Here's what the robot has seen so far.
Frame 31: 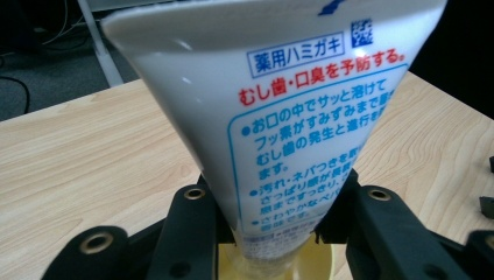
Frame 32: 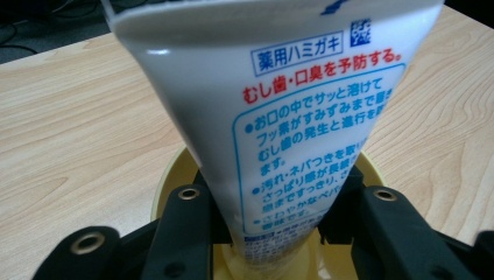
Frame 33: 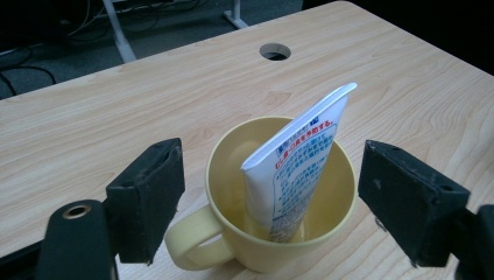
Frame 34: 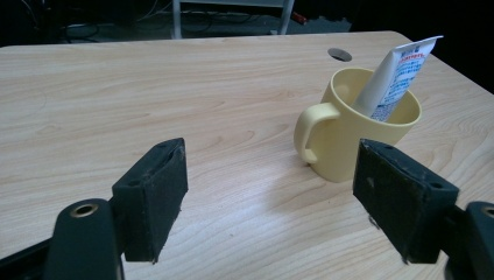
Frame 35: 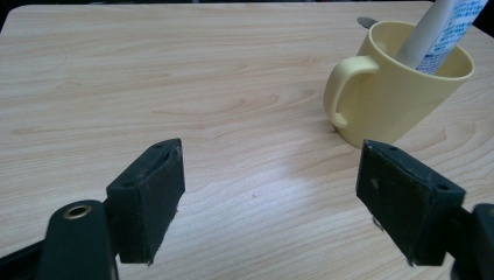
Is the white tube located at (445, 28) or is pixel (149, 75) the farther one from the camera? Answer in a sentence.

Pixel (149, 75) is more distant.

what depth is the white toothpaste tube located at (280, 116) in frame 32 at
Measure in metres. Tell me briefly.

Looks like 0.049 m.

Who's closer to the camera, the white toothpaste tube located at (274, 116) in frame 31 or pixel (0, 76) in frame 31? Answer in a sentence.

Pretty sure it's the white toothpaste tube located at (274, 116) in frame 31.

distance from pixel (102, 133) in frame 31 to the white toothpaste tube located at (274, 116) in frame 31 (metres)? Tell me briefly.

Around 0.309 m.

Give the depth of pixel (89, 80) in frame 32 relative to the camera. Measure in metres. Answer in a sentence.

Pixel (89, 80) in frame 32 sits about 0.260 m away.

